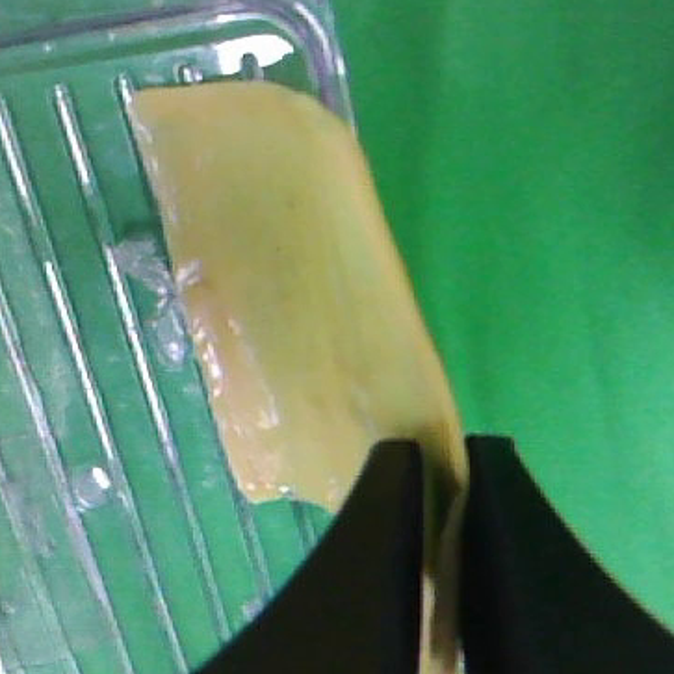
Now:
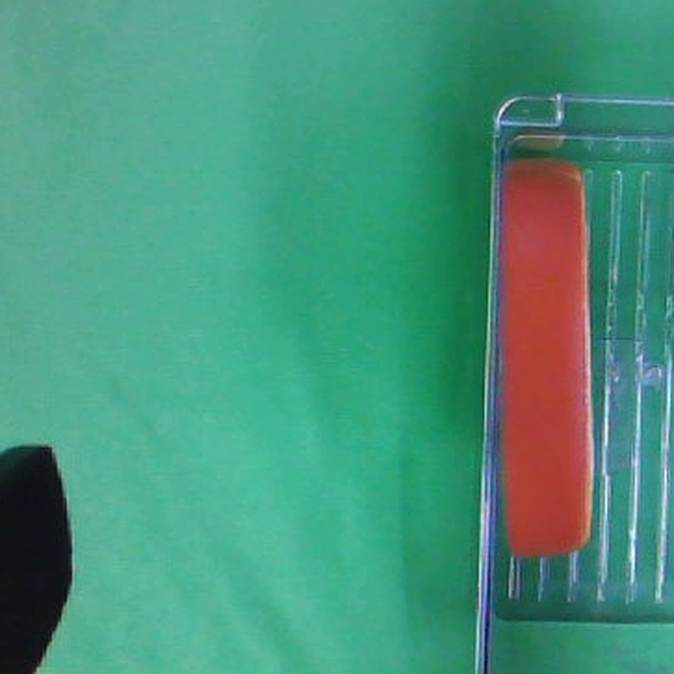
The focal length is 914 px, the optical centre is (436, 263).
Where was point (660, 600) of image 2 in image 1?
out of view
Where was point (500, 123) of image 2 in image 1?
out of view
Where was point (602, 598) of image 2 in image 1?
out of view
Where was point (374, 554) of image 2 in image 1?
out of view
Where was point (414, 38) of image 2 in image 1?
out of view
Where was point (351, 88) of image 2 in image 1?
out of view
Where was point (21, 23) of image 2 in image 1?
out of view
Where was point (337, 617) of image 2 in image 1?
out of view
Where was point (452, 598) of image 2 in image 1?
out of view
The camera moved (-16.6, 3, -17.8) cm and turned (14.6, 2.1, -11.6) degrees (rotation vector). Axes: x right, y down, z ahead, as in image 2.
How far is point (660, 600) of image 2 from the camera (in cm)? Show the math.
In image 1: out of view, so can't triangulate
Depth ≈ 34.5 cm
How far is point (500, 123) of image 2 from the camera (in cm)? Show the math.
In image 1: out of view, so can't triangulate
Depth ≈ 33.2 cm
